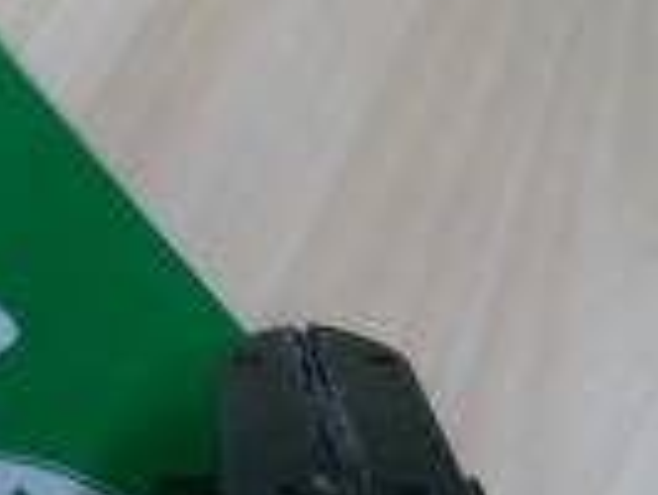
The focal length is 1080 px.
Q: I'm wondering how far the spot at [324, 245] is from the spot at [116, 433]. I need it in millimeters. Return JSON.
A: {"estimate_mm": 34}
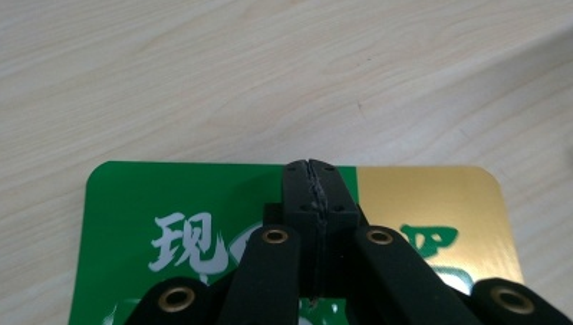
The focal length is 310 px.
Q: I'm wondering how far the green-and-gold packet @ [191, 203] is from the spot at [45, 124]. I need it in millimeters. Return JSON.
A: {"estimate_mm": 97}
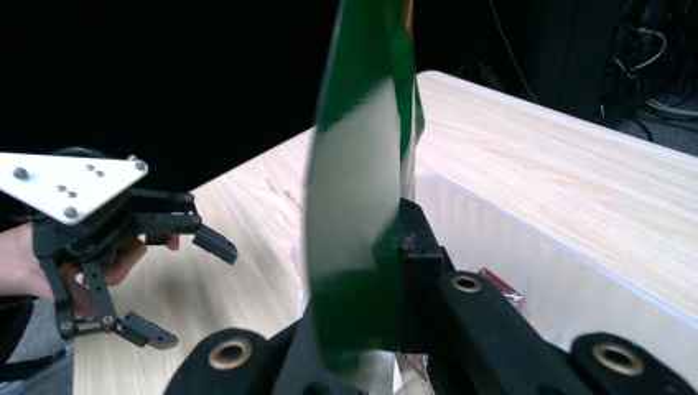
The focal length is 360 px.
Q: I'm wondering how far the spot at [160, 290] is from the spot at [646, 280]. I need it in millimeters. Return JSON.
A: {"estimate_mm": 447}
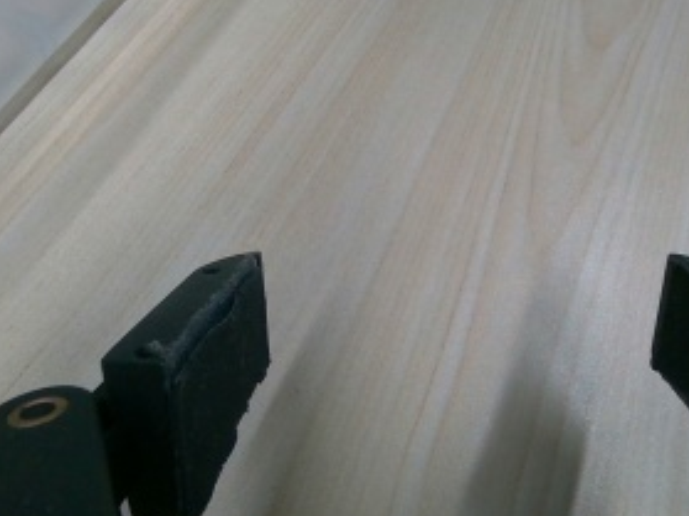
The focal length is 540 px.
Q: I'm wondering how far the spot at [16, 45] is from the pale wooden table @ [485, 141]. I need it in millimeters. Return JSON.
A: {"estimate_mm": 121}
